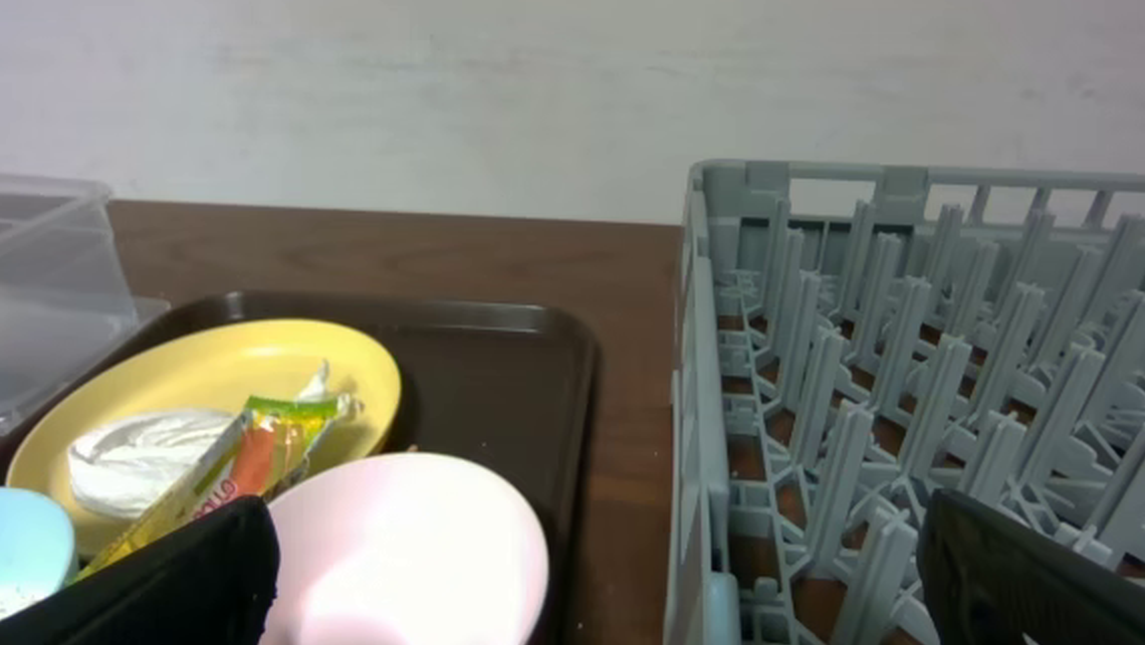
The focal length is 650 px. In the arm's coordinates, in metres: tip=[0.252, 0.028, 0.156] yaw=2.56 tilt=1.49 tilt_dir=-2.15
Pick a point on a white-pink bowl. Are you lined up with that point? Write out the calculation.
White-pink bowl: at (400, 569)
Spot straight below the gripper: below the picture
Offset right in the picture ≈ -0.079 m
Offset up in the picture ≈ 0.114 m
Picture right, in the arm's axes = (cos(yaw), sin(yaw)) = (cos(2.56), sin(2.56)) = (-0.836, 0.549)
Picture up, in the arm's axes = (-sin(yaw), cos(yaw)) = (-0.549, -0.836)
Move = offset right × picture right + offset up × picture up = -0.079 × (-0.836, 0.549) + 0.114 × (-0.549, -0.836) = (0.003, -0.139) m
Goal = tip + move = (0.252, 0.028) + (0.003, -0.139) = (0.255, -0.111) m
Length of the move = √(0.003² + (-0.139)²) = 0.139 m
Lined up (within 0.02 m)? 0.139 ≥ 0.02, so no
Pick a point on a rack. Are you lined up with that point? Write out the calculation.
Rack: at (955, 356)
Spot straight below the gripper: below the picture
Offset right in the picture ≈ 0.156 m
Offset up in the picture ≈ 0.167 m
Picture right, in the arm's axes = (cos(yaw), sin(yaw)) = (cos(2.56), sin(2.56)) = (-0.836, 0.549)
Picture up, in the arm's axes = (-sin(yaw), cos(yaw)) = (-0.549, -0.836)
Move = offset right × picture right + offset up × picture up = 0.156 × (-0.836, 0.549) + 0.167 × (-0.549, -0.836) = (-0.222, -0.054) m
Goal = tip + move = (0.252, 0.028) + (-0.222, -0.054) = (0.030, -0.026) m
Length of the move = √((-0.222)² + (-0.054)²) = 0.228 m
Lined up (within 0.02 m)? 0.228 ≥ 0.02, so no
